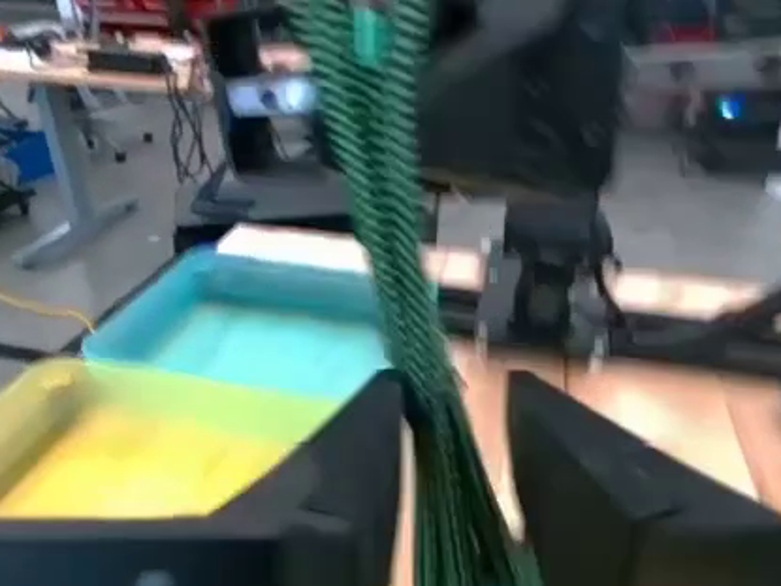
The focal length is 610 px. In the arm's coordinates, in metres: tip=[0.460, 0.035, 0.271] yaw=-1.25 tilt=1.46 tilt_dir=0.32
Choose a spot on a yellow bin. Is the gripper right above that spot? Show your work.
Yellow bin: pixel (104, 441)
Where the gripper would land: below the picture
Error right in the picture ≈ -0.234 m
Error up in the picture ≈ 0.280 m
Picture right, in the arm's axes = (cos(yaw), sin(yaw)) = (cos(-1.25), sin(-1.25)) = (0.315, -0.949)
Picture up, in the arm's axes = (-sin(yaw), cos(yaw)) = (0.949, 0.315)
Move = error right * picture right + error up * picture up = -0.234 * (0.315, -0.949) + 0.280 * (0.949, 0.315) = (0.192, 0.310) m
Target = tip + move = (0.460, 0.035) + (0.192, 0.310) = (0.652, 0.345) m
Length of the move = sqrt(0.192^2 + 0.310^2) = 0.365 m
Lined up (within 0.02 m)? 0.365 >= 0.02, so no
